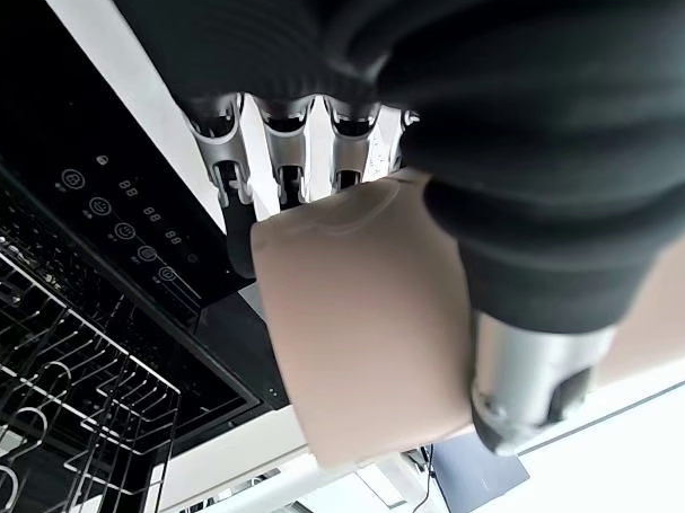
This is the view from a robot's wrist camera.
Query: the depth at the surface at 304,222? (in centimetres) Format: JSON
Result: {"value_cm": 10.7}
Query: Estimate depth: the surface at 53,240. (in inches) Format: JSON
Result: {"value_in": 11.9}
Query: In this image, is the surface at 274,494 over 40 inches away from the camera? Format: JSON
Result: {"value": false}
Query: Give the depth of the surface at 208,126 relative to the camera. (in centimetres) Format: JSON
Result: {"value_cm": 12.5}
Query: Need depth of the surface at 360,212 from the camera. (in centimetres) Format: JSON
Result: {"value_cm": 10.3}
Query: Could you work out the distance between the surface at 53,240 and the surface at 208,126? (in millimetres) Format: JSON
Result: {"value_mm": 268}
